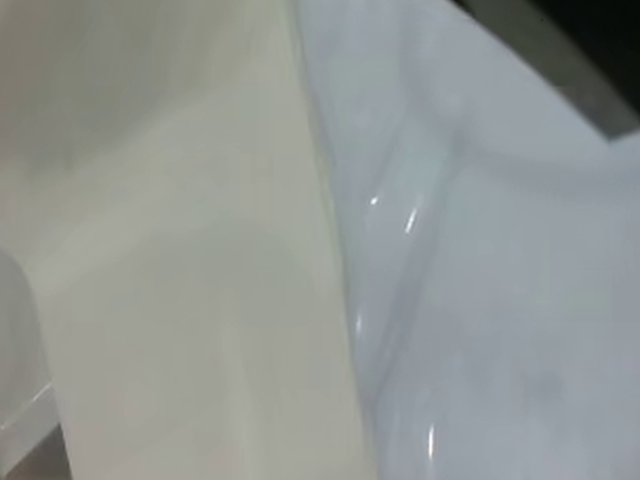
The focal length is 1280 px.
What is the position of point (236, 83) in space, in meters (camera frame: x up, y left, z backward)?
(0.050, 0.026, -0.407)

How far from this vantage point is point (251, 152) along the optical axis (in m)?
0.40

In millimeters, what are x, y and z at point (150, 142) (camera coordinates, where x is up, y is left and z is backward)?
(33, 57, -436)

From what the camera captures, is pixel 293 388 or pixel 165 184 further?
pixel 165 184

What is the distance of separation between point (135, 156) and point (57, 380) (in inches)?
3.21

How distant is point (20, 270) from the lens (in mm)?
485

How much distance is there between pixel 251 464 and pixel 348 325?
0.169 ft

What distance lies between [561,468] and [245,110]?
19.3 cm

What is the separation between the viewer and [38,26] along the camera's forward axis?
0.51 meters

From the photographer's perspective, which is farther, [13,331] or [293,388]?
[13,331]

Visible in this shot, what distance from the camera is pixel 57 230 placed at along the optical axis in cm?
46.9

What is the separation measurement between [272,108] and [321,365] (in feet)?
0.28

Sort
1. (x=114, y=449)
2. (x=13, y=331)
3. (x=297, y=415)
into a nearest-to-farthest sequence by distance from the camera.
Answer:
1. (x=297, y=415)
2. (x=114, y=449)
3. (x=13, y=331)

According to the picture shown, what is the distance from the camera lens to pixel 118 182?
0.45 m

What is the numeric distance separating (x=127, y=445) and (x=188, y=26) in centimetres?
14.0

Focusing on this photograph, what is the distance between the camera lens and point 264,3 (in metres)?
0.40

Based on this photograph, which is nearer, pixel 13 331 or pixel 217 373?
pixel 217 373

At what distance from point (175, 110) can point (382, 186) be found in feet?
0.35

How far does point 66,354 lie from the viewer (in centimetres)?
44.7

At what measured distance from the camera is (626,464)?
23.0 cm

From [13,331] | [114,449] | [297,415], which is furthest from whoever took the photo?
[13,331]

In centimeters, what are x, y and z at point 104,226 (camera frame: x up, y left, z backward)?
(0.5, 7.5, -44.7)

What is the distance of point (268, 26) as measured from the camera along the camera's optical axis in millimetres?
401
